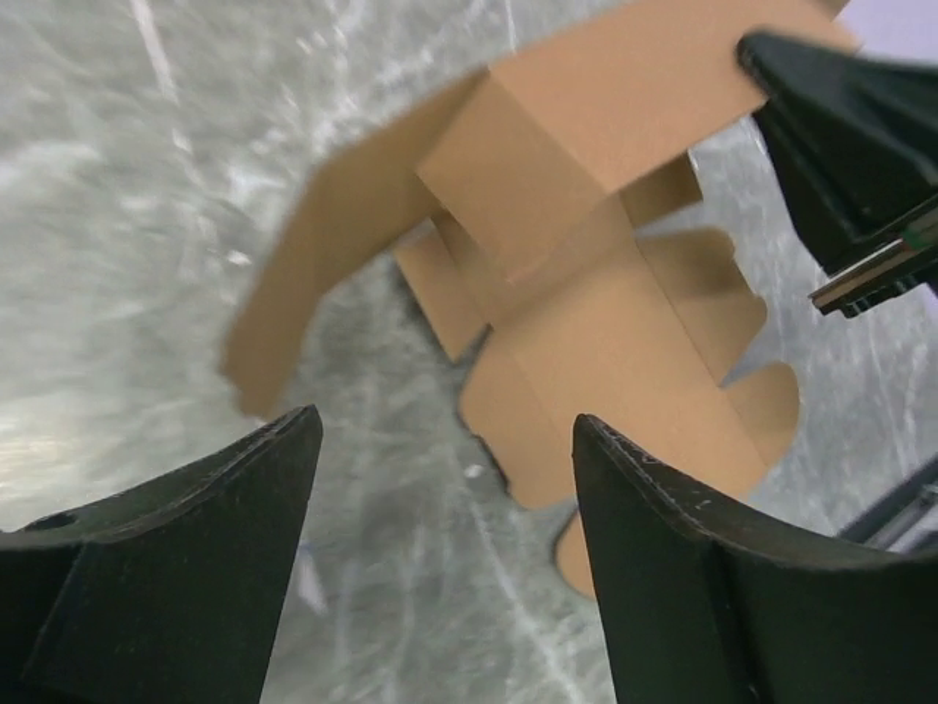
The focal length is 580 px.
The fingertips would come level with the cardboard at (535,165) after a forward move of 67 mm.
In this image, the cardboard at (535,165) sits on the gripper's right.
